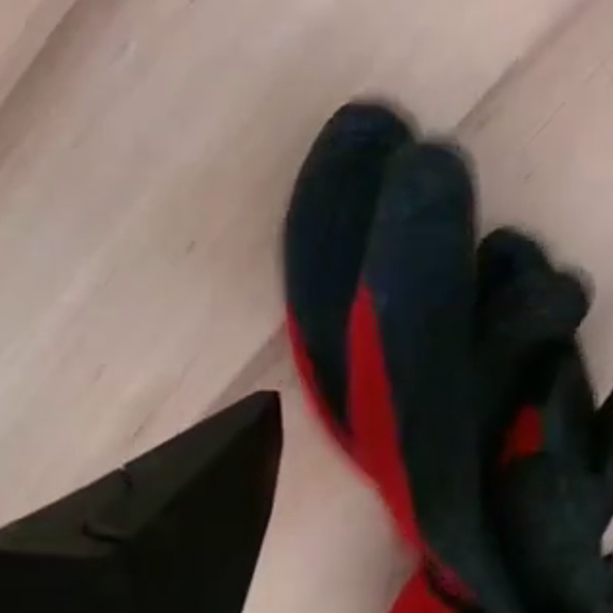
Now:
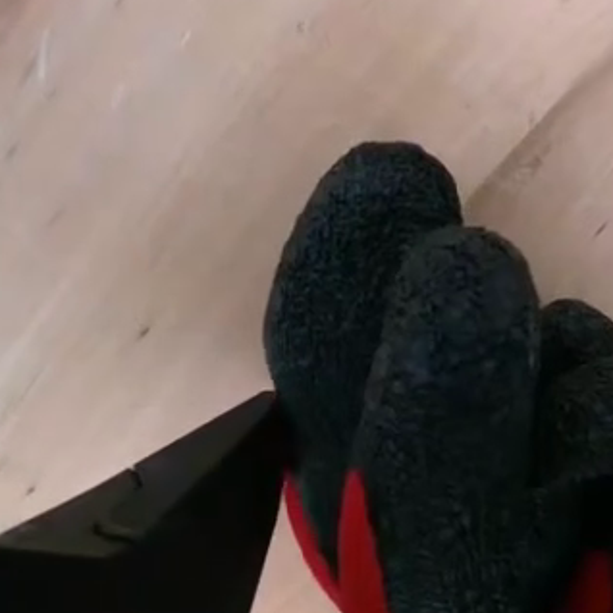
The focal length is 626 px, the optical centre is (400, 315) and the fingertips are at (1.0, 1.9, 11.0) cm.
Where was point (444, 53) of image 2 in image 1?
[409, 53]
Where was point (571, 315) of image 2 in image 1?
[508, 240]
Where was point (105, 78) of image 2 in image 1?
[172, 60]
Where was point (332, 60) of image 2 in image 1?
[330, 52]
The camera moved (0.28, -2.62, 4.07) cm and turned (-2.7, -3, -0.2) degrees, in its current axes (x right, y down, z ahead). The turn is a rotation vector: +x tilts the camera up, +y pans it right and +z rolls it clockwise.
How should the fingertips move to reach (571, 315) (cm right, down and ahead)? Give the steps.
In image 1: (508, 240)
Lens distortion: small
Without the rotation = (508, 240) rotated by (2.7, 3, 0.2) degrees = (543, 209)
Parallax in y = 209 - 315 = -106 px
Pixels from centre = 209 - 315 = -106 px
Depth = (focal length * move down - pixels from centre * move ahead) / parallax = (626 * (-2.62) - (-106) * 4.07) / (-106) = (-1640.12 - (-431.42)) / (-106) = -1208.7 / (-106) = 11.4 cm
Right of the camera = (x - centre x) * depth / focal length = (571 - 400) * 11.4 / 626 = 3.1 cm
Down from the camera = (y - centre y) * depth / focal length = (315 - 315) * 11.4 / 626 = 0.0 cm
Offset = (right, down, depth) - fingertips = (3.1, 0.0, 11.4) - (1.0, 1.9, 11.0) = (2.1, -1.9, 0.4) cm
Would closing now pinch that exact spot? maybe
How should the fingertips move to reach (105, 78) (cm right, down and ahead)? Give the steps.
In image 1: (172, 60)
Lens distortion: small
Without the rotation = (172, 60) rotated by (2.7, 3, 0.2) degrees = (205, 29)
Parallax in x = 205 - 105 = 100 px
Pixels from centre = 205 - 400 = -195 px
Depth = (focal length * move right - pixels from centre * move ahead) / parallax = (626 * 0.28 - (-195) * 4.07) / 100 = (175.28 - (-793.65)) / 100 = 968.93 / 100 = 9.7 cm
Right of the camera = (x - centre x) * depth / focal length = (105 - 400) * 9.7 / 626 = -4.6 cm
Down from the camera = (y - centre y) * depth / focal length = (78 - 315) * 9.7 / 626 = -3.7 cm
Offset = (right, down, depth) - fingertips = (-4.6, -3.7, 9.7) - (1.0, 1.9, 11.0) = (-5.6, -5.6, -1.3) cm
Would closing now pinch that exact spot? no
